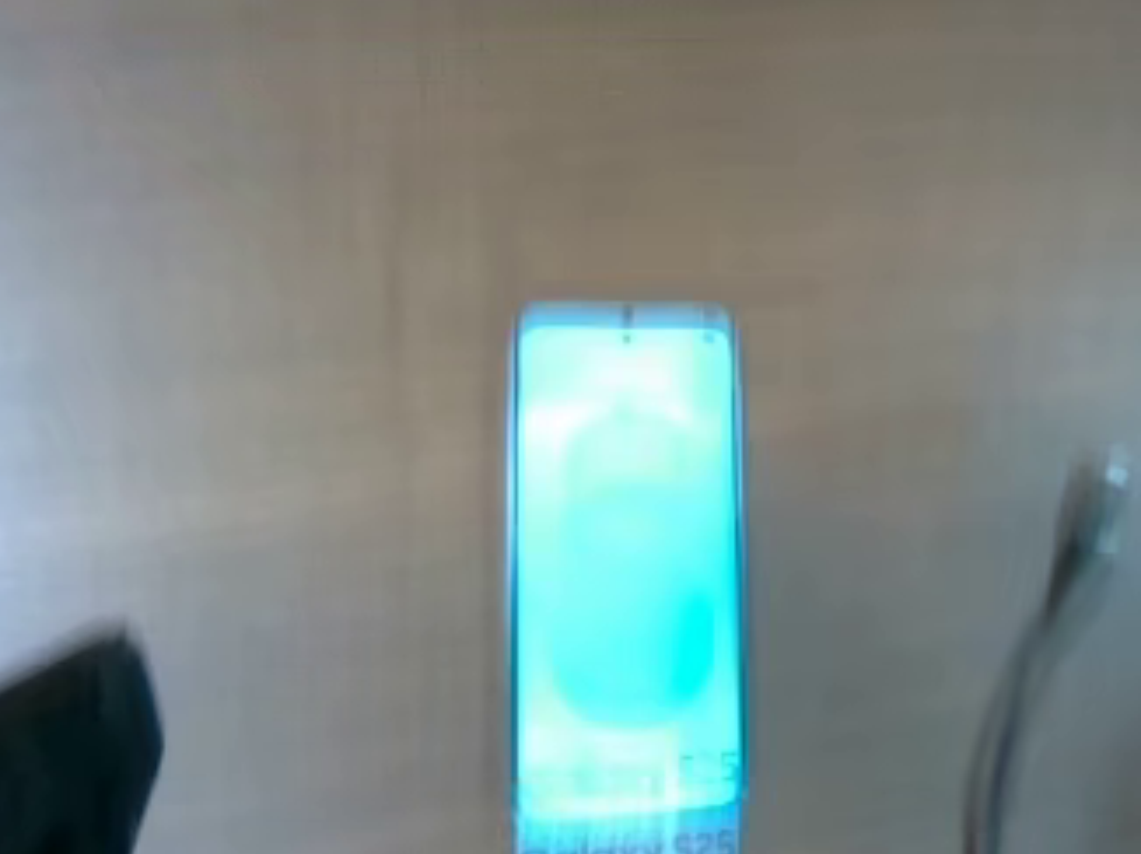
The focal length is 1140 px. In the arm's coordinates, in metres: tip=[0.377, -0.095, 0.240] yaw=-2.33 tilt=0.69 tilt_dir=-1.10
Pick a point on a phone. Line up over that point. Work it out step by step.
Phone: at (624, 554)
Going straight down, the gripper lands at: (489, 558)
Offset right in the image ≈ 0.040 m
Offset up in the image ≈ 0.001 m
Image right, in the arm's axes = (cos(yaw), sin(yaw)) = (cos(-2.33), sin(-2.33)) = (-0.688, -0.725)
Image up, in the arm's axes = (-sin(yaw), cos(yaw)) = (0.725, -0.688)
Move = offset right × image right + offset up × image up = 0.040 × (-0.688, -0.725) + 0.001 × (0.725, -0.688) = (-0.027, -0.030) m
New position = tip + move = (0.377, -0.095) + (-0.027, -0.030) = (0.350, -0.125) m
Length of the move = √((-0.027)² + (-0.030)²) = 0.040 m
Lined up before moving (within 0.02 m)? 0.040 ≥ 0.02, so no
